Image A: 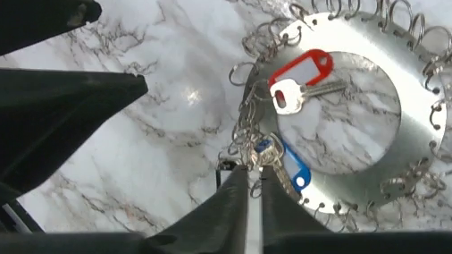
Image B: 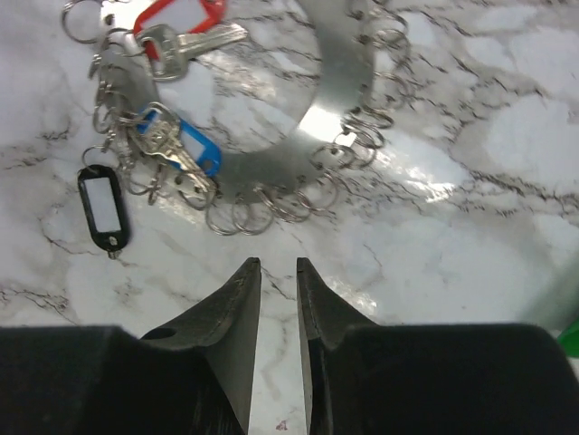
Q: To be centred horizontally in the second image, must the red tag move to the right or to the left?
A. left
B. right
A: B
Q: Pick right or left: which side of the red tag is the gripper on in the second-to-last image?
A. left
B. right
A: A
